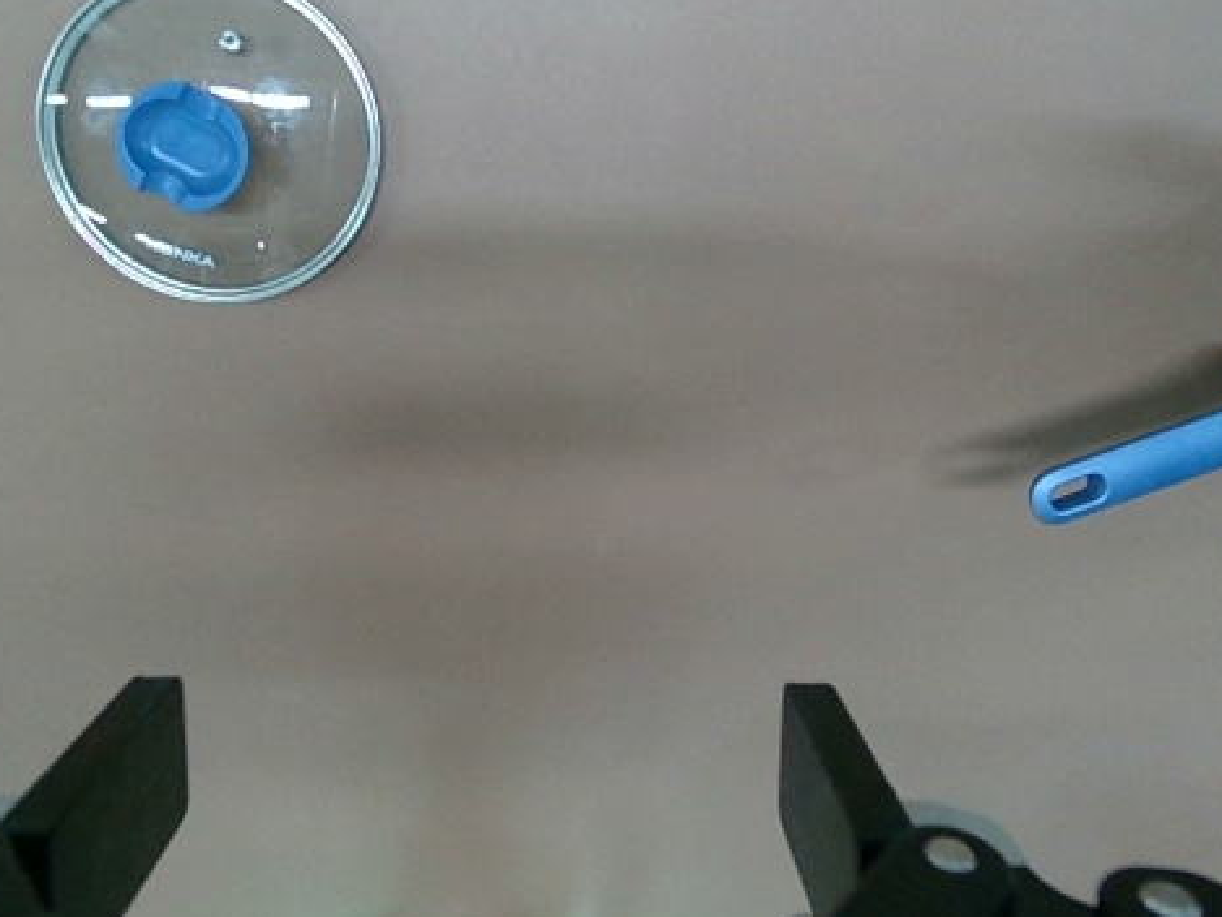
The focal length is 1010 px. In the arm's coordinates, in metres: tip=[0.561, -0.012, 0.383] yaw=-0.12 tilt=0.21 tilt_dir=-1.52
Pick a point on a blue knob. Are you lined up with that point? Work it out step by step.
Blue knob: pixel (183, 144)
Where the gripper would land: (504, 220)
Gap right in the image ≈ -0.146 m
Gap up in the image ≈ 0.051 m
Image right, in the arm's axes = (cos(yaw), sin(yaw)) = (cos(-0.12), sin(-0.12)) = (0.993, -0.120)
Image up, in the arm's axes = (-sin(yaw), cos(yaw)) = (0.120, 0.993)
Move = gap right · image right + gap up · image up = -0.146 · (0.993, -0.120) + 0.051 · (0.120, 0.993) = (-0.139, 0.068) m
Target = tip + move = (0.561, -0.012) + (-0.139, 0.068) = (0.422, 0.056) m
Distance to move = √((-0.139)² + 0.068²) = 0.155 m
Lined up (within 0.02 m)? 0.155 ≥ 0.02, so no
